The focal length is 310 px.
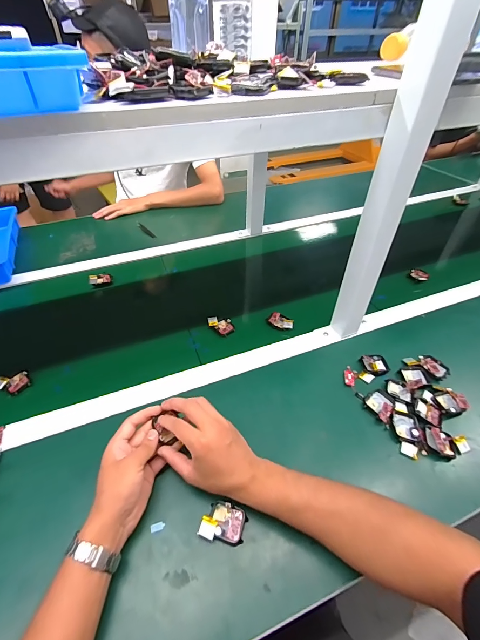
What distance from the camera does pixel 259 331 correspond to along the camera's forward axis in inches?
24.97

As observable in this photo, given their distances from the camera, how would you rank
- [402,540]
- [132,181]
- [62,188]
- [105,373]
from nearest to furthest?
[402,540], [105,373], [132,181], [62,188]

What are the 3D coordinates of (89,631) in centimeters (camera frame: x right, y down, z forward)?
(-14.5, 29.3, 32.1)

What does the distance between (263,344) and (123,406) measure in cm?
28.5

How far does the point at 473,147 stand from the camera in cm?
142.9

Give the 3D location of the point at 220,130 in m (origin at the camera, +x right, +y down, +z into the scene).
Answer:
(-0.022, -0.210, 0.317)

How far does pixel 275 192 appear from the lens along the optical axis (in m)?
1.873

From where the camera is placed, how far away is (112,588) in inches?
14.22

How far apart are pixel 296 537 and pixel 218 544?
3.66 inches

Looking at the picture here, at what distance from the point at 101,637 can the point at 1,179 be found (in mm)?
461

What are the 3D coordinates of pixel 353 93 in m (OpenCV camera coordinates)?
(0.134, -0.271, 0.344)

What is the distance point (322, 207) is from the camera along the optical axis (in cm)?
172.3

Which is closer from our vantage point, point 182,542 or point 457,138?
point 182,542

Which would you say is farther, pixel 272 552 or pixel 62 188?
pixel 62 188

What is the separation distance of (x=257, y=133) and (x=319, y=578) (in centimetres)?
50.0

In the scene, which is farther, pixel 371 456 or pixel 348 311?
pixel 348 311

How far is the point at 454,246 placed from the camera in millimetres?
1271

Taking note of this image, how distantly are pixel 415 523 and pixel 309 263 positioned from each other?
633mm

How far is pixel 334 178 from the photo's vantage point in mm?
1603

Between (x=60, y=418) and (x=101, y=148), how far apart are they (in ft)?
1.430

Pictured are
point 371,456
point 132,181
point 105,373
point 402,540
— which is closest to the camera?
point 402,540

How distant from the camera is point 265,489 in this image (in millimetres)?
382

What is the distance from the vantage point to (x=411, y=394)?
1.725ft
